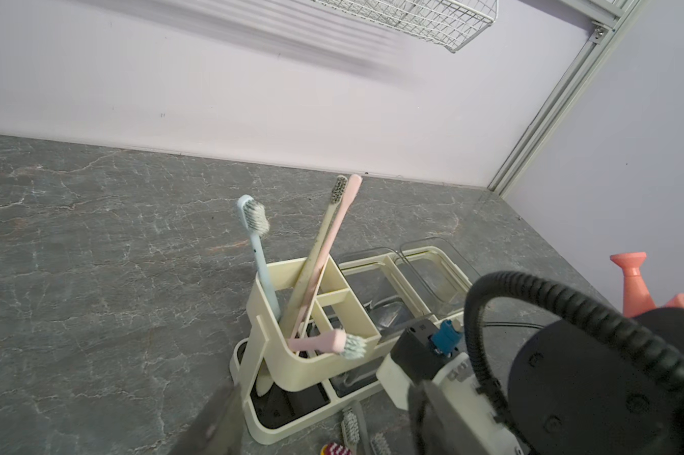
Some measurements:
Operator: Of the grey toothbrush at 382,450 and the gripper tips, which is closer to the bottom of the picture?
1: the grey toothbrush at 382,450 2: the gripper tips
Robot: 1
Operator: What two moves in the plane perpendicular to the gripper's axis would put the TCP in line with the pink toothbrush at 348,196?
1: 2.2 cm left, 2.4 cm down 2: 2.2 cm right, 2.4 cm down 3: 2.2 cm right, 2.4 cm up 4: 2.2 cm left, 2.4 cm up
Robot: 2
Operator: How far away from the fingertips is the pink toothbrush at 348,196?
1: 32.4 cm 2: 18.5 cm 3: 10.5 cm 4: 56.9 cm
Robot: 2
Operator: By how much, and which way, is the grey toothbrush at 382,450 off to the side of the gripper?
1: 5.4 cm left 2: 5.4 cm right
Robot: 2
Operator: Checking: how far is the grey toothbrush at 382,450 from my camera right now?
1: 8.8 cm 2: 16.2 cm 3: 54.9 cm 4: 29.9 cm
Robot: 4
